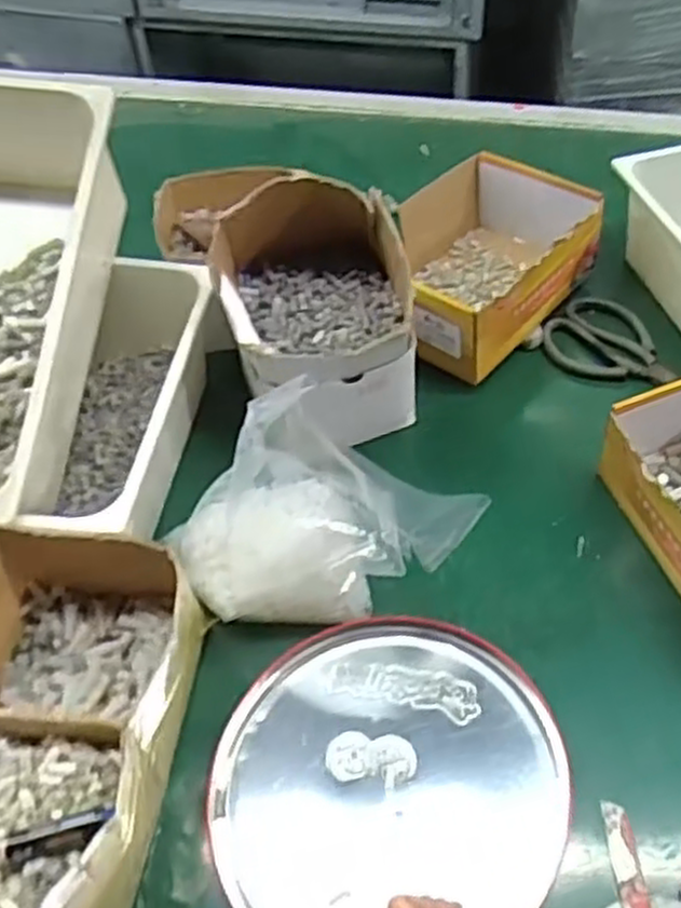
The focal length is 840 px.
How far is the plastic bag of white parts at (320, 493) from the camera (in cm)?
61.0
